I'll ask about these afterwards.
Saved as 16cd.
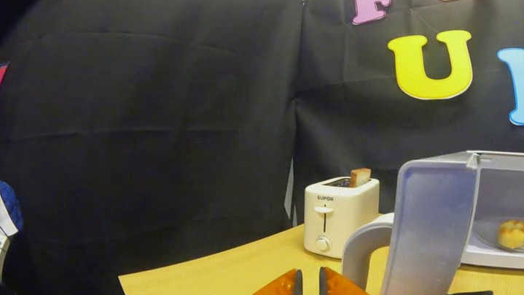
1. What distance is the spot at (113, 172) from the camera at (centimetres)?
~62.0 cm.
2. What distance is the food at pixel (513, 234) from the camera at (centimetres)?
~19.8 cm.
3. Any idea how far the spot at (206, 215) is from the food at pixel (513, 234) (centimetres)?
~84.4 cm.
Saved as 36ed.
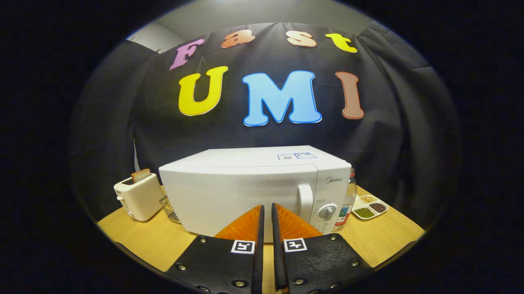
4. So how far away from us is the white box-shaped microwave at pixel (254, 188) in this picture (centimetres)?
~21.6 cm.
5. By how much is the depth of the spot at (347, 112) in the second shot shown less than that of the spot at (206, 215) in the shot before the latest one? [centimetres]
25.2 cm.
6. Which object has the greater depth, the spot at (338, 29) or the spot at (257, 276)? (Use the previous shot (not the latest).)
The spot at (338, 29).
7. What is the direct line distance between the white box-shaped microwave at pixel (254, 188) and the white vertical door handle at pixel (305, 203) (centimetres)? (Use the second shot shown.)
~8.9 cm.
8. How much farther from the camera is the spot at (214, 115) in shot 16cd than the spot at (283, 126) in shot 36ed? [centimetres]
25.1 cm.
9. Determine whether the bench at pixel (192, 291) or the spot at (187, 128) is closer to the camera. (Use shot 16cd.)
The bench at pixel (192, 291).
